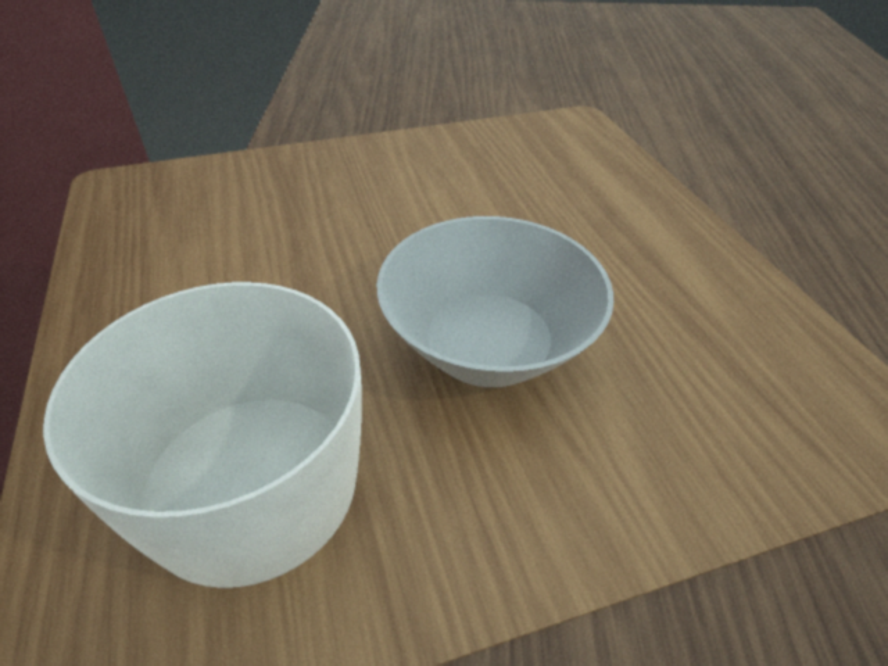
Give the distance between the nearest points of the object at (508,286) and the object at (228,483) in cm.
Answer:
about 3.1 cm
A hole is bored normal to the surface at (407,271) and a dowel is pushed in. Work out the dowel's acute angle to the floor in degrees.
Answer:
about 30 deg
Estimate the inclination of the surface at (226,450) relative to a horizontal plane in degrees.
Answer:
about 0 deg
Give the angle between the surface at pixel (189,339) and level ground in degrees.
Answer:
about 85 deg
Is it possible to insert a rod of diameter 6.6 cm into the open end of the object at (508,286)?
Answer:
yes
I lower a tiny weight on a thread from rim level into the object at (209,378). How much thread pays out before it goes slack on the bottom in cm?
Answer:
about 7.1 cm
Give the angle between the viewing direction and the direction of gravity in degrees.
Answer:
about 45 deg
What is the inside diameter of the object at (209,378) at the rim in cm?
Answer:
about 10.8 cm
